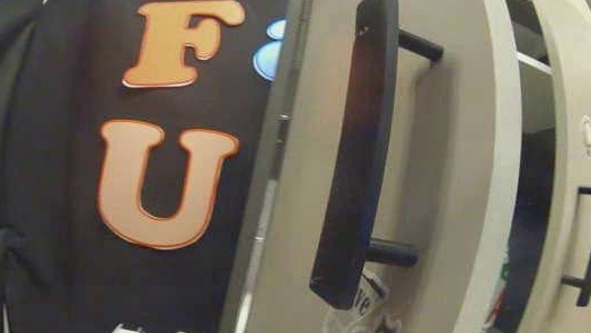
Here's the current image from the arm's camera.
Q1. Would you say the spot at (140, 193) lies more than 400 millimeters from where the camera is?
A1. yes

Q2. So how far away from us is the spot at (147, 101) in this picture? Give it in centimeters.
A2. 77.3 centimeters

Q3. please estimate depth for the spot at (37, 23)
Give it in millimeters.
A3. 735 millimeters

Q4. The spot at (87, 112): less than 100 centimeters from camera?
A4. yes

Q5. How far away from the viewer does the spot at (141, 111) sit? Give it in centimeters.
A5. 76.8 centimeters

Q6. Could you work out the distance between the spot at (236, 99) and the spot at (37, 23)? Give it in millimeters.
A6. 623 millimeters

